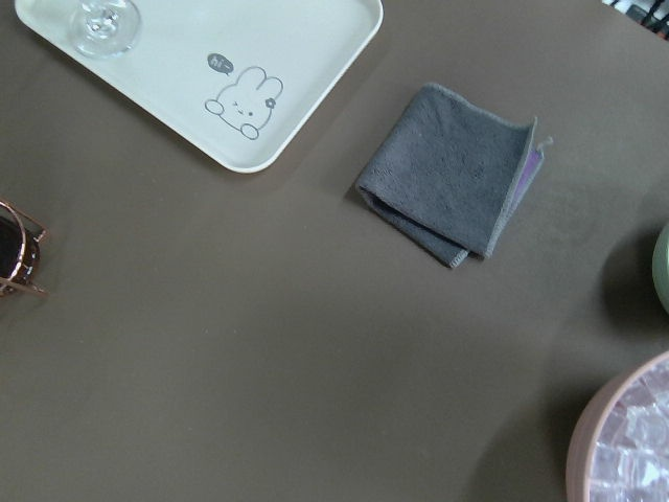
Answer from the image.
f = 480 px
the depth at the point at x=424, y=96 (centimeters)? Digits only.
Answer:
43.4
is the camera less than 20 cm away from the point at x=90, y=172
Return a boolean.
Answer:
false
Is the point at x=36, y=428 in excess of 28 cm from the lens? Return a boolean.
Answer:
true
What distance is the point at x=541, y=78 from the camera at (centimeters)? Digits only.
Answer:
45.1
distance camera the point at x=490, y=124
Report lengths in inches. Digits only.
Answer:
17.1
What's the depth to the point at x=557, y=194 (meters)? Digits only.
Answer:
0.426
